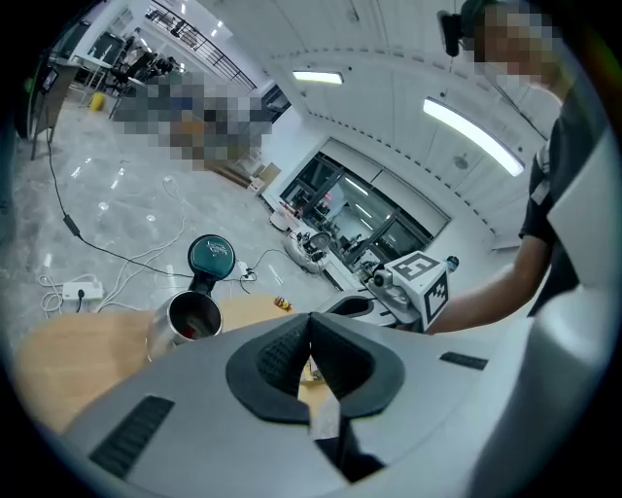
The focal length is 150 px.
distance to point <381, 201> minus distance to point <221, 257> (centimeters):
260
point <322, 221> camera range (centimeters):
344
depth of point <226, 250> (centimeters):
27
